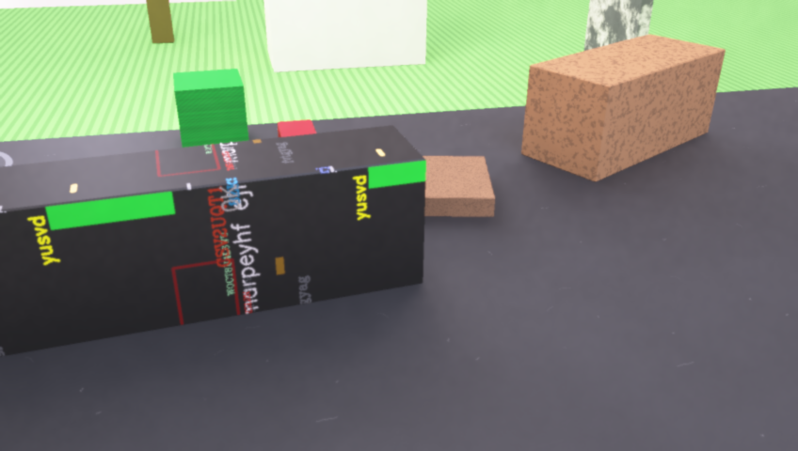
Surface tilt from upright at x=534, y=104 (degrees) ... 0 deg
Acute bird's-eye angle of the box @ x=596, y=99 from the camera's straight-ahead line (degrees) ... 49 deg
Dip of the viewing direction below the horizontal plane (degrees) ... 28 deg
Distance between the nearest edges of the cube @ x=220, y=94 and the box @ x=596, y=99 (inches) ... 8.0in
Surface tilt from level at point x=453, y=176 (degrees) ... 0 deg
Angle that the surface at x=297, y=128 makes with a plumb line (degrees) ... 90 deg
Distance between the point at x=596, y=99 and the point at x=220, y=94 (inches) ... 10.3in
